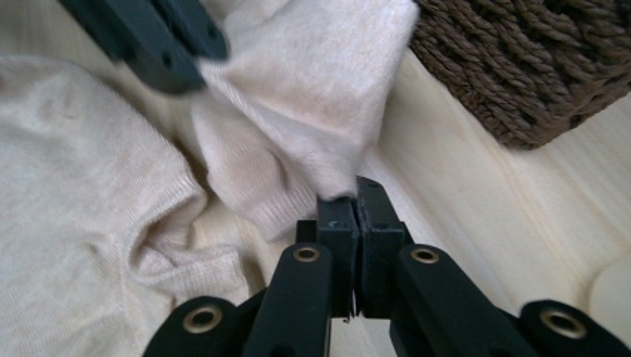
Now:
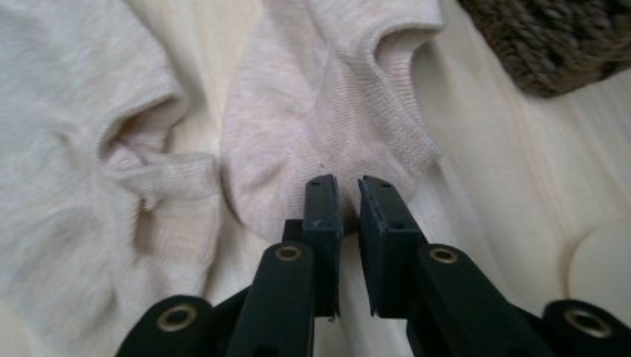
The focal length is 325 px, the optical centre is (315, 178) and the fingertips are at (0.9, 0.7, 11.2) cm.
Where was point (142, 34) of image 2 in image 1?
[161, 143]
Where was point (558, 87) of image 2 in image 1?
[537, 141]
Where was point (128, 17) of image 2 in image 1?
[148, 129]
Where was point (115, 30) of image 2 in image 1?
[136, 142]
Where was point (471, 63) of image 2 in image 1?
[455, 127]
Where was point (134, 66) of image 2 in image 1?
[155, 172]
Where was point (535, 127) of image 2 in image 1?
[524, 177]
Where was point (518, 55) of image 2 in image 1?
[496, 117]
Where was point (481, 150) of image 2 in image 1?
[480, 206]
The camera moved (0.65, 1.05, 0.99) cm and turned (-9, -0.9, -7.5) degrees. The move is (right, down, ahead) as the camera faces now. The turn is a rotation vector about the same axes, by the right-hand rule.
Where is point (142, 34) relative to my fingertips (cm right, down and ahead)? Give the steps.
Same point in image 1: (161, 143)
Lens distortion: small
Corrected for the turn = (161, 143) rotated by (9, 0.9, 7.5) degrees = (171, 70)
Disparity in y = 70 - 34 = 36 px
Pixels from centre = 70 - 178 = -108 px
Depth = (focal length * move down - pixels from centre * move ahead) / disparity = (325 * 1.05 - (-108) * 0.99) / 36 = (341.25 - (-106.92)) / 36 = 448.17 / 36 = 12.4 cm
Right of the camera = (x - centre x) * depth / focal length = (142 - 315) * 12.4 / 325 = -6.6 cm
Down from the camera = (y - centre y) * depth / focal length = (34 - 178) * 12.4 / 325 = -5.5 cm
Offset = (right, down, depth) - fingertips = (-6.6, -5.5, 12.4) - (0.9, 0.7, 11.2) = (-7.5, -6.2, 1.2) cm
Between the fingers? no
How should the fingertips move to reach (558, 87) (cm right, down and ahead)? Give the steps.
Same point in image 1: (537, 141)
Lens distortion: small
Corrected for the turn = (537, 141) rotated by (9, 0.9, 7.5) degrees = (556, 119)
Disparity in y = 119 - 87 = 32 px
Pixels from centre = 119 - 178 = -59 px
Depth = (focal length * move down - pixels from centre * move ahead) / disparity = (325 * 1.05 - (-59) * 0.99) / 32 = (341.25 - (-58.41)) / 32 = 399.66 / 32 = 12.5 cm
Right of the camera: about 9.5 cm
Down from the camera: about -3.6 cm
Offset = (right, down, depth) - fingertips = (9.5, -3.6, 12.5) - (0.9, 0.7, 11.2) = (8.6, -4.3, 1.3) cm
Between the fingers? no
